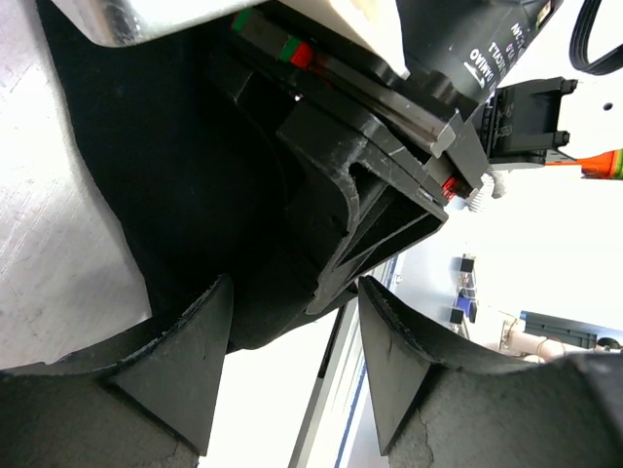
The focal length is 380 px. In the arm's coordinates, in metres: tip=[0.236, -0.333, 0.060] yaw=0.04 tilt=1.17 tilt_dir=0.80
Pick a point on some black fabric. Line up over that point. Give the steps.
Black fabric: at (187, 175)
Where the gripper would land: (287, 280)
Gap right in the image ≈ -0.016 m
Gap up in the image ≈ 0.041 m
Image right, in the arm's axes = (cos(yaw), sin(yaw)) = (cos(0.04), sin(0.04)) = (0.999, 0.040)
Image up, in the arm's axes = (-sin(yaw), cos(yaw)) = (-0.040, 0.999)
Move = gap right × image right + gap up × image up = -0.016 × (0.999, 0.040) + 0.041 × (-0.040, 0.999) = (-0.018, 0.040) m
Target = tip + move = (0.236, -0.333) + (-0.018, 0.040) = (0.218, -0.293) m
Length of the move = √((-0.018)² + 0.040²) = 0.044 m
Already lined up (within 0.02 m)? 0.044 ≥ 0.02, so no
